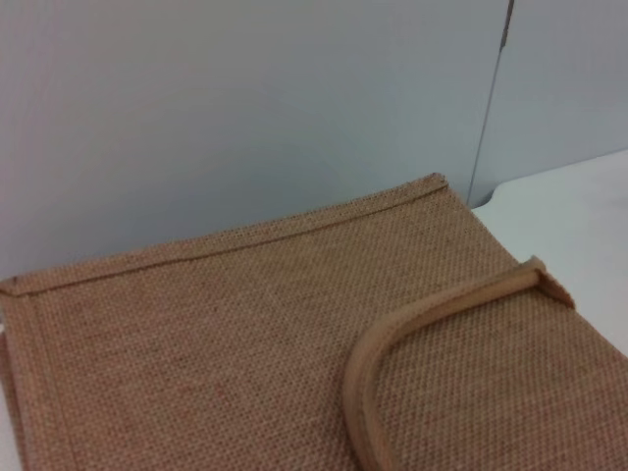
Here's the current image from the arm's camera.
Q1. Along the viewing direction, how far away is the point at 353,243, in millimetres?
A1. Looks like 326 millimetres.

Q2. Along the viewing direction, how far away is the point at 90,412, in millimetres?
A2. Looks like 230 millimetres.

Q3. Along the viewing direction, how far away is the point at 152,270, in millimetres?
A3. Looks like 292 millimetres.

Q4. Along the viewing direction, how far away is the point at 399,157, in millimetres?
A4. Looks like 429 millimetres.

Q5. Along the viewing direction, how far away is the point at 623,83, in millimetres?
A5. Looks like 545 millimetres.

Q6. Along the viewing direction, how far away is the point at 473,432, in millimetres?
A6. Looks like 239 millimetres.

